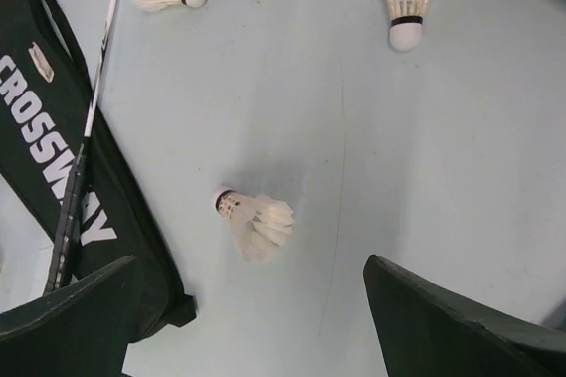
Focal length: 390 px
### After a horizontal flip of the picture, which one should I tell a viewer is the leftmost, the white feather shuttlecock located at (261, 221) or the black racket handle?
the white feather shuttlecock

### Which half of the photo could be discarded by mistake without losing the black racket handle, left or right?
right

